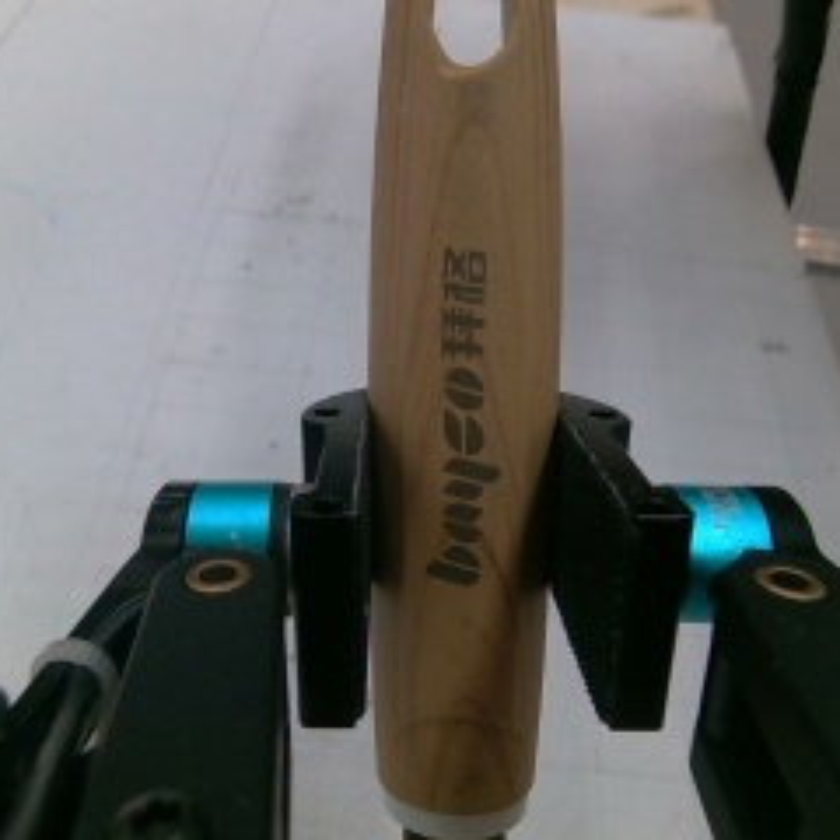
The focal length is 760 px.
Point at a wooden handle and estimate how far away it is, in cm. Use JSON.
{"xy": [463, 260], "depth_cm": 8.3}
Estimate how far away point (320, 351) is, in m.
0.270
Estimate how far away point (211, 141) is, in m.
0.335
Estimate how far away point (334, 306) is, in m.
0.283
